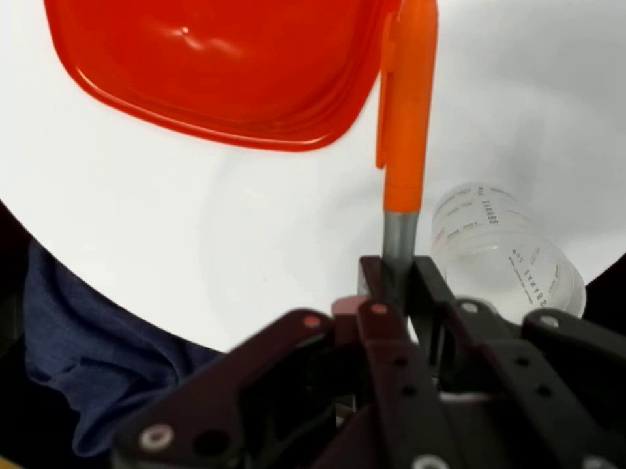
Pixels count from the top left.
- Is point (265, 268) nearer to the point the photo was taken from than point (463, 94)?
- no
- If I drew a straight line from point (364, 102) to point (118, 113), how long would it be? Answer in centimetres. Roughly is fine.
- 20 centimeters
- Need depth of point (17, 50) from the camera. Answer in centimetres. Roughly is fine.
- 37 centimeters
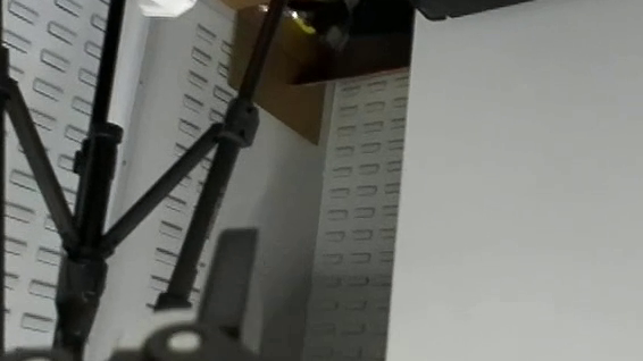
- Is point (276, 2) nearer to the point the photo was taken from than point (80, 107)?
- yes
- If I drew a straight line from point (276, 2) to point (17, 67), how long would it be? Answer in centimetres. Roughly is fine.
- 68 centimeters
- Need depth of point (17, 67) from the camera. Answer in centimetres. Roughly is fine.
- 125 centimeters
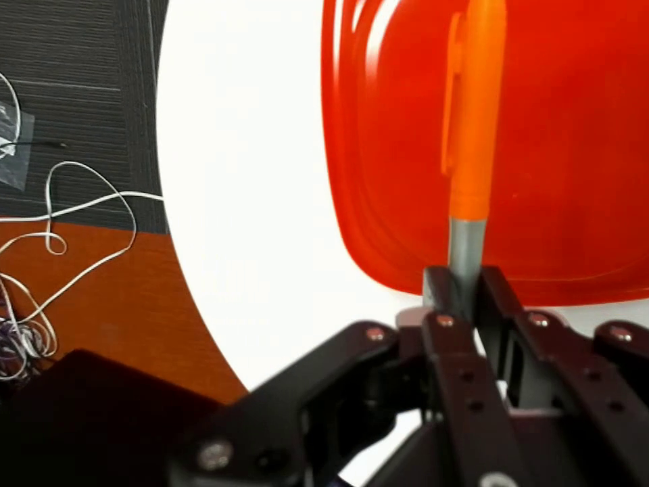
- Is point (232, 325) nearer to the point the photo was taken from than point (11, 351)?
- yes
- If I drew a straight line from point (232, 325) to point (35, 109), how long would it be? Answer in centimetres. Roughly is fine.
- 108 centimeters
- Need depth of point (33, 375) from the camera. Answer in centimetres. Roughly is fine.
- 150 centimeters
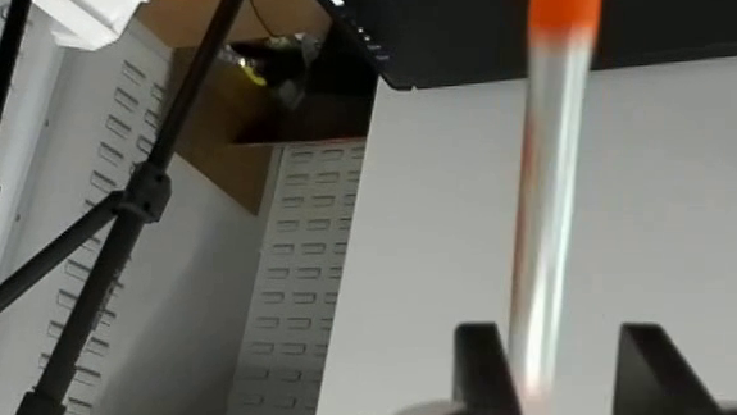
- Is point (240, 90) nearer to the point the photo was taken from than point (617, 65)?
- no
- If I drew a straight line from point (240, 90) to point (480, 14), how long would it be? Answer in centimetres. Roughly is fine.
- 86 centimeters
- Need depth of point (40, 154) from the camera. Answer in centimetres. Roughly is fine.
- 132 centimeters
